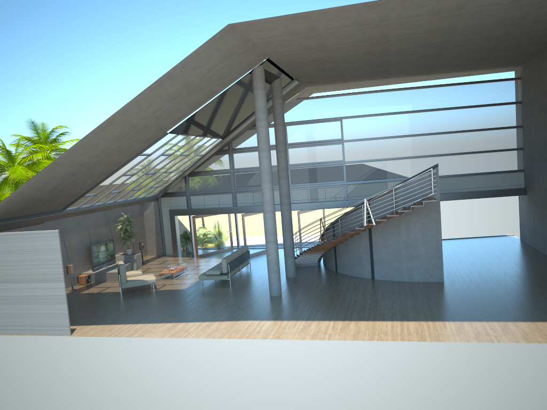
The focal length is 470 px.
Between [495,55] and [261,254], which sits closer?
[495,55]

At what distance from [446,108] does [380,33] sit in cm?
838

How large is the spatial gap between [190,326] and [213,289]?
367cm

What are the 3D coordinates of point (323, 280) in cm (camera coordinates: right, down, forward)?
(168, 254, 1590)

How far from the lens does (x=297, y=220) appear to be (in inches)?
1328

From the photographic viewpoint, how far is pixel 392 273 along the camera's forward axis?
15.1 metres

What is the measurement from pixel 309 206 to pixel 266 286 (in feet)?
18.0

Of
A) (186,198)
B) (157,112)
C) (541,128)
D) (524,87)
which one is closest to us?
(157,112)

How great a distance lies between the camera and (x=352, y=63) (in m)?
15.6

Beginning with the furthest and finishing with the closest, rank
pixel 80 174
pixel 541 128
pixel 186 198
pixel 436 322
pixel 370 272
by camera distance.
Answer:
pixel 186 198
pixel 541 128
pixel 370 272
pixel 80 174
pixel 436 322

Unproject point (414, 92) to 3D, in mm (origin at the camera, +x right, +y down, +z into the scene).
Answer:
(5776, -4614, 19439)

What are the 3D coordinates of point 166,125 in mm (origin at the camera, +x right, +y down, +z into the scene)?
(-3199, -2386, 14151)

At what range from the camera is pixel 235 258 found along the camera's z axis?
17.1 meters

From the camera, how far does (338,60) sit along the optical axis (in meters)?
15.0

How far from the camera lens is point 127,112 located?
11.6 metres

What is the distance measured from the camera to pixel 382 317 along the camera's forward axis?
11.8m

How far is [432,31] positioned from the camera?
12.4m

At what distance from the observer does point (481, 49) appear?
1506 centimetres

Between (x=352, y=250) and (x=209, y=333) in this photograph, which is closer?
(x=209, y=333)

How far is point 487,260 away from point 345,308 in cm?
721

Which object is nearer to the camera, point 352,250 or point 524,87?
point 352,250

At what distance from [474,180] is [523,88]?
13.2 ft

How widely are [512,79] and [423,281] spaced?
9.88 metres
